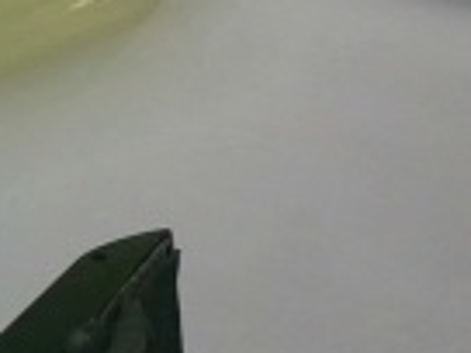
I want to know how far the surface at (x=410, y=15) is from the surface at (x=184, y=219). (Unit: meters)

around 0.088 m

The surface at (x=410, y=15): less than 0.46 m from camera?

yes

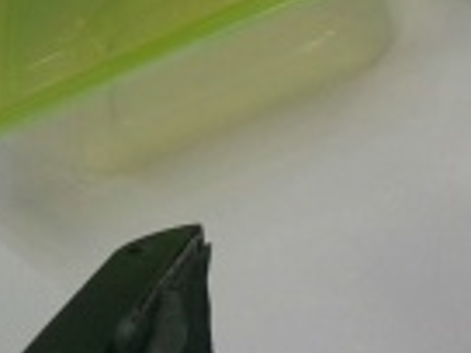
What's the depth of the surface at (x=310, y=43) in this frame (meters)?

around 0.254 m

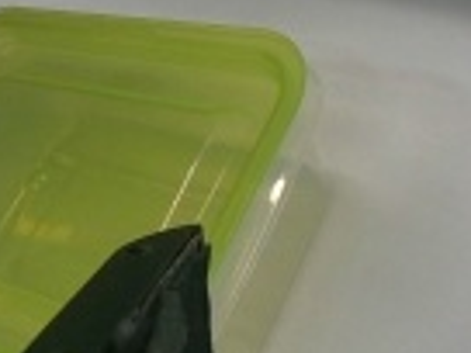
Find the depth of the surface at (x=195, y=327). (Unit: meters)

around 0.092 m

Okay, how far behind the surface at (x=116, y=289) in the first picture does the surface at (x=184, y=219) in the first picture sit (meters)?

around 0.116 m

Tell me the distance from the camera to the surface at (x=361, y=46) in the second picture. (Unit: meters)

around 0.246 m

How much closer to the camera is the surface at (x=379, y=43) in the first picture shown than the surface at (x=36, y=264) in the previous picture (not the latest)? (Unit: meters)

0.052 m

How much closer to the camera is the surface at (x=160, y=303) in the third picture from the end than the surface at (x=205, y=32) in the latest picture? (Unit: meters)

0.129 m

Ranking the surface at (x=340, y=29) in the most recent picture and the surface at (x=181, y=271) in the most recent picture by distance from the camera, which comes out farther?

the surface at (x=340, y=29) in the most recent picture

